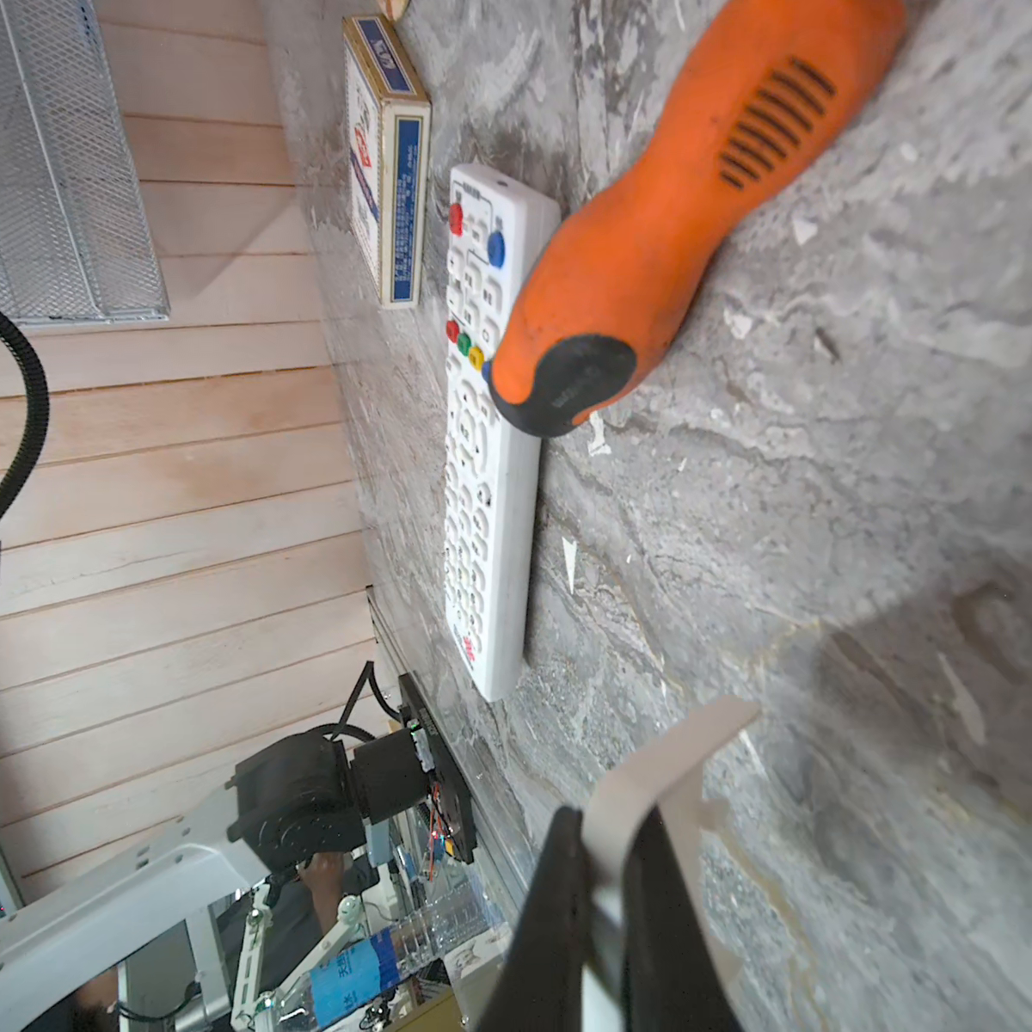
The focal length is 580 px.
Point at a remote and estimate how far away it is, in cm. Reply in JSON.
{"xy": [505, 220], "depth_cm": 14.7}
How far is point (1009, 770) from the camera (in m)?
0.080
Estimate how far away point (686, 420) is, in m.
0.126
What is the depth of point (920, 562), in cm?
8.6
